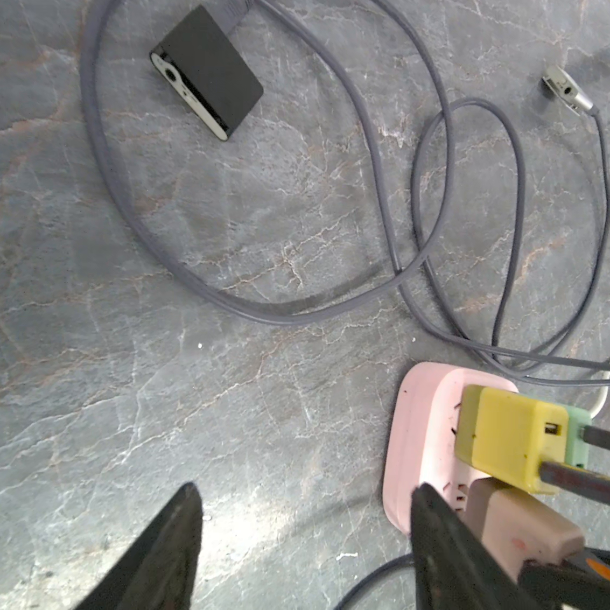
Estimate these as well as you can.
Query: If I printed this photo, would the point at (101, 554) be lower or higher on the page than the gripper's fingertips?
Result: lower
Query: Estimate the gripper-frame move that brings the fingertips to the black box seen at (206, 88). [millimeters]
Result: 42 mm to the left, 91 mm up, 107 mm forward
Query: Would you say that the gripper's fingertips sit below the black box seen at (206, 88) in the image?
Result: yes
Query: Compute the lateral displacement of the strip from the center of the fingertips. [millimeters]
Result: 62 mm to the right
